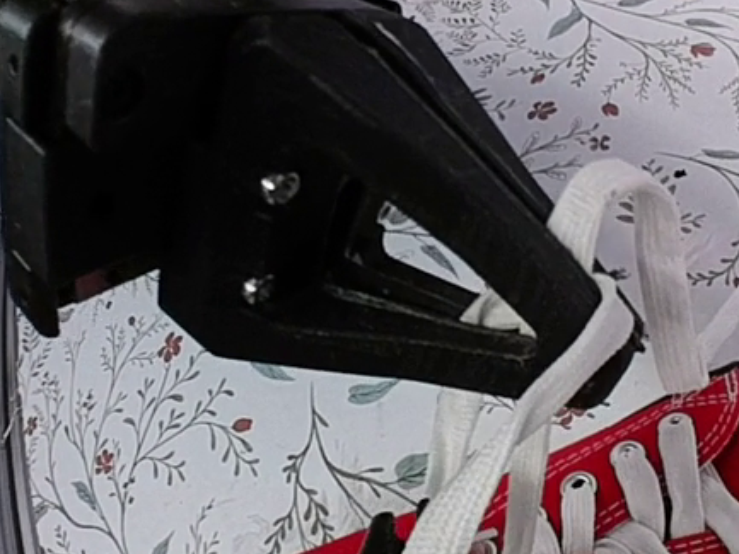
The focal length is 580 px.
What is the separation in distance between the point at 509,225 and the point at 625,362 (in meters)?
0.030

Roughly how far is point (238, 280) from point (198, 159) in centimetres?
2.2

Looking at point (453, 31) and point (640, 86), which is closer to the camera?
point (640, 86)

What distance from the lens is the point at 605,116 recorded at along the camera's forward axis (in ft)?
0.921

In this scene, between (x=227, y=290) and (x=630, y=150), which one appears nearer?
(x=227, y=290)

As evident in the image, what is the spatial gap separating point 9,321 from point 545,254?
1.586 feet

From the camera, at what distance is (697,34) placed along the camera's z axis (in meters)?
0.286

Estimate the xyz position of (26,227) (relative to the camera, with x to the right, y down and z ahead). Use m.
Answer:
(-0.058, -0.007, 0.087)

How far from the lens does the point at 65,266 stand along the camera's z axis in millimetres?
91

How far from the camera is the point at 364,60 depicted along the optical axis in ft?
0.291

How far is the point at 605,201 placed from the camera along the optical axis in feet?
0.289

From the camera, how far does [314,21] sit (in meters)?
0.087

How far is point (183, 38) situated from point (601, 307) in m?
0.074

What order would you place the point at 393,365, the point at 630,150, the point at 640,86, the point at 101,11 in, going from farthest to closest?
the point at 640,86
the point at 630,150
the point at 393,365
the point at 101,11

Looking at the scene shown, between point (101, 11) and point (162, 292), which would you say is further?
point (162, 292)

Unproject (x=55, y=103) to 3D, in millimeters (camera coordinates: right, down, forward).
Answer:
(-47, -25, 76)

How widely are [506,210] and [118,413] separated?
11.45 inches

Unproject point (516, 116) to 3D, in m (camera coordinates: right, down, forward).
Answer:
(0.082, -0.089, 0.309)

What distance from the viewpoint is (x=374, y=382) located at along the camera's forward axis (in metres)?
0.249

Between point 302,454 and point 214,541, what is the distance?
0.190 ft

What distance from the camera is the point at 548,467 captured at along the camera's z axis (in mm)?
150

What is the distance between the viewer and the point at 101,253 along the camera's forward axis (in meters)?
0.096

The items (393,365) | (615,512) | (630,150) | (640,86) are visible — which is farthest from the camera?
(640,86)
